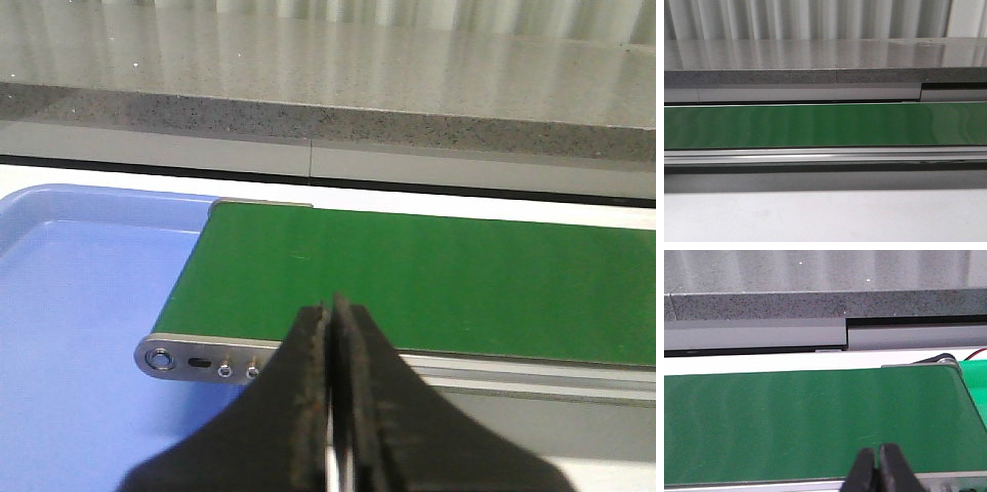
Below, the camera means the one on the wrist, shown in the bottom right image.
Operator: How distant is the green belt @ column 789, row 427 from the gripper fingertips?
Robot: 205 mm
